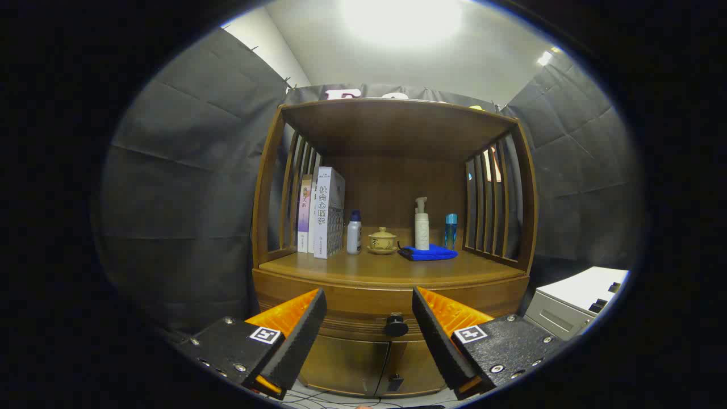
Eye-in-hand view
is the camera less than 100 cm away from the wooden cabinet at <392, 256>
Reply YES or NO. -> YES
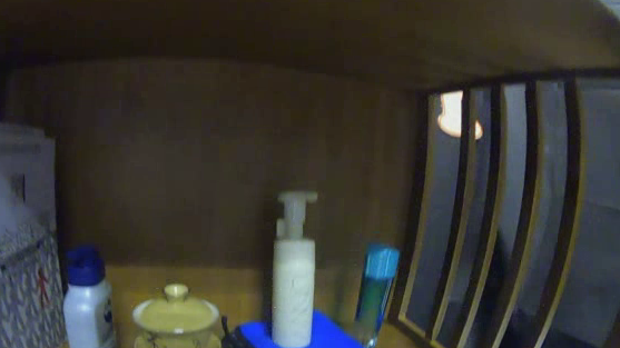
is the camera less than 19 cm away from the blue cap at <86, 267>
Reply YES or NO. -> NO
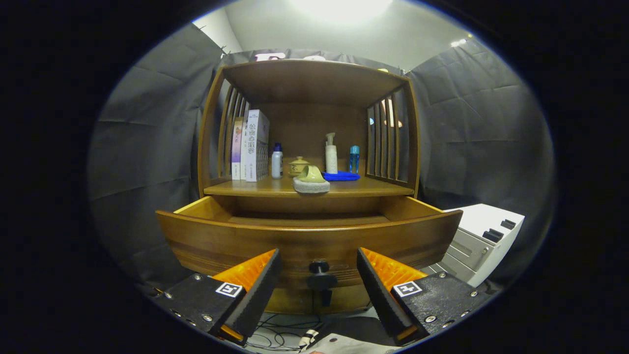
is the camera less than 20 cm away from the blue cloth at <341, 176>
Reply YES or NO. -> NO
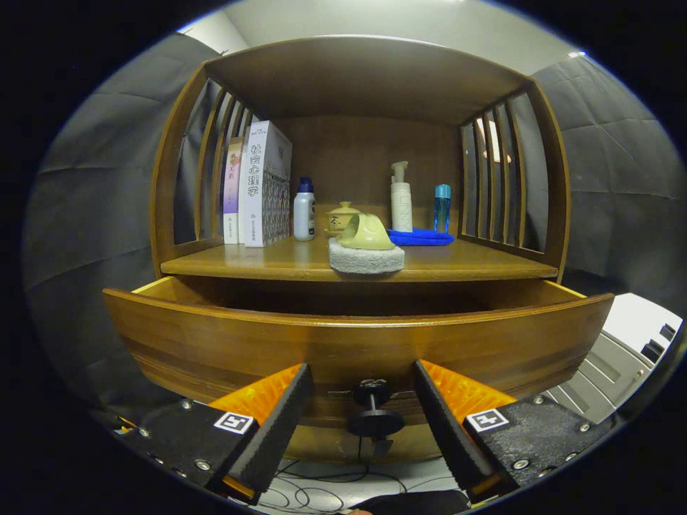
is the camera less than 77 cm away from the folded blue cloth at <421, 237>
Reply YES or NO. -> YES
